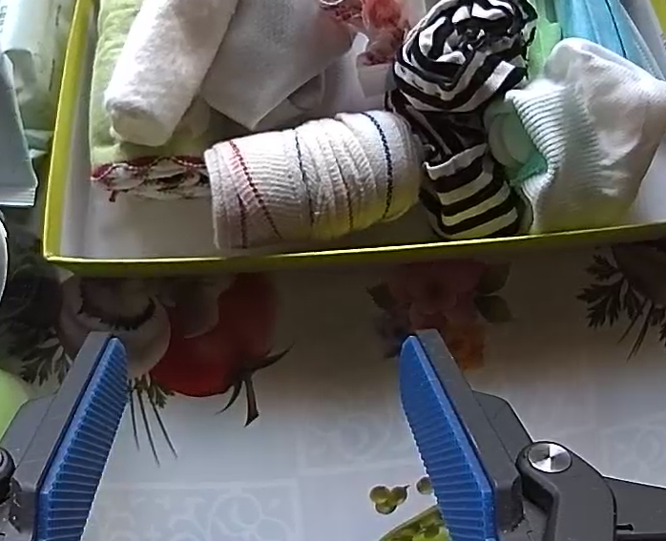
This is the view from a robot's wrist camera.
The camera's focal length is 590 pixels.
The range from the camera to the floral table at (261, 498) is 224 mm.
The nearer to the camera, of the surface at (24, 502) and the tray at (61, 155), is the surface at (24, 502).
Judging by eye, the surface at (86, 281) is 245 mm from the camera.
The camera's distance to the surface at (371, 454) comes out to 226 mm.
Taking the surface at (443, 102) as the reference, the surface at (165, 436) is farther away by 33 mm.
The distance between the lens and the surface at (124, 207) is 247 mm.
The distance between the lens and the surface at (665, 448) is 219 mm.
